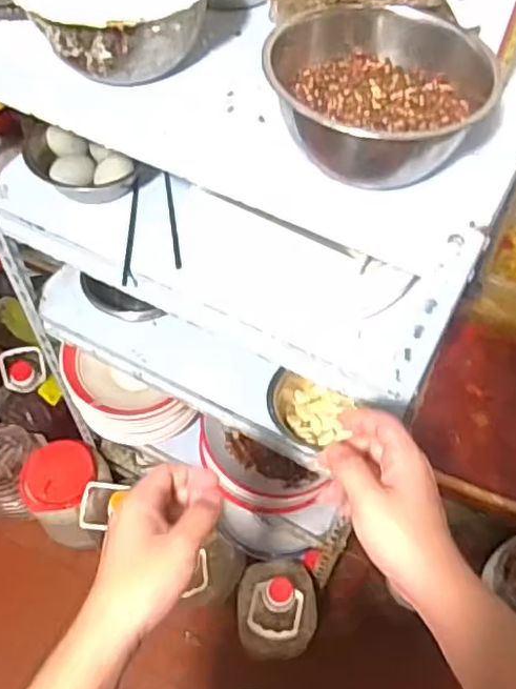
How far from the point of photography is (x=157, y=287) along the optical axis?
2.488 feet

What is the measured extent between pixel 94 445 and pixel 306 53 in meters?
1.086

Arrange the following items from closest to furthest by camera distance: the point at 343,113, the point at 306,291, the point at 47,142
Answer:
the point at 343,113 < the point at 306,291 < the point at 47,142

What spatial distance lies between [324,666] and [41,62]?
1.235 meters

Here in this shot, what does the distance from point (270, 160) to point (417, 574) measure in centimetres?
35.1

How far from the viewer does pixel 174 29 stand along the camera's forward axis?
0.519m

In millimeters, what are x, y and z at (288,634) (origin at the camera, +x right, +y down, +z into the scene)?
(54, 509, 1125)

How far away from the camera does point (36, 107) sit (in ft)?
2.029

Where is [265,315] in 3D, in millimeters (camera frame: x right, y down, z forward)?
(9, -33, 730)

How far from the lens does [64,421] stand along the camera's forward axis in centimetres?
142.8

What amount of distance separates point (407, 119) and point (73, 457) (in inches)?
41.55

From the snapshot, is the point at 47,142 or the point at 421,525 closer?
the point at 421,525

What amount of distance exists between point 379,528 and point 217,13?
1.645 feet

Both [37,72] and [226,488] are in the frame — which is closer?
[37,72]

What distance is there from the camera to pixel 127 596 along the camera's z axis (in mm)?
429

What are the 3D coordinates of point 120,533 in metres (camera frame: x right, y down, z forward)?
(-0.096, 0.133, 0.453)

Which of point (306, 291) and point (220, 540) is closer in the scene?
point (306, 291)

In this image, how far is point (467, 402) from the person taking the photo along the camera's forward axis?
30.15 inches

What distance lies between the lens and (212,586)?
4.040ft

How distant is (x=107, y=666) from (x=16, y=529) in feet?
4.375

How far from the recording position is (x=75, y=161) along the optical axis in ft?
2.654

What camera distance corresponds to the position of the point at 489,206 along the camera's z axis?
49.4 centimetres

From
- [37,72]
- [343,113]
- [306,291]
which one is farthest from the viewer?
[306,291]
